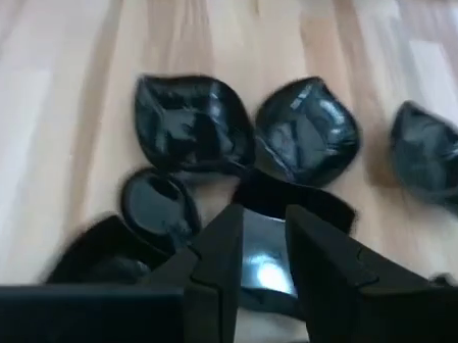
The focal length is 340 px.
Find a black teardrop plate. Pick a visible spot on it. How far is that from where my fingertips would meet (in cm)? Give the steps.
Where the fingertips would meet: pixel (264, 218), depth ≈ 10.9 cm
Black teardrop plate: pixel (306, 127), depth ≈ 26.8 cm
Ahead = object depth - fingertip depth = 26.8 - 10.9 = 15.9 cm
Right of the fingertips ≈ 4.9 cm
Down from the fingertips ≈ -4.6 cm
Distance = sqrt(ahead^2 + right^2 + down^2) = sqrt(15.9^2 + 4.9^2 + (-4.6)^2) = 17.3 cm
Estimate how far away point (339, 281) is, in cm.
6.6
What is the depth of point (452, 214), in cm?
28.1
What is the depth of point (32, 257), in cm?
20.9
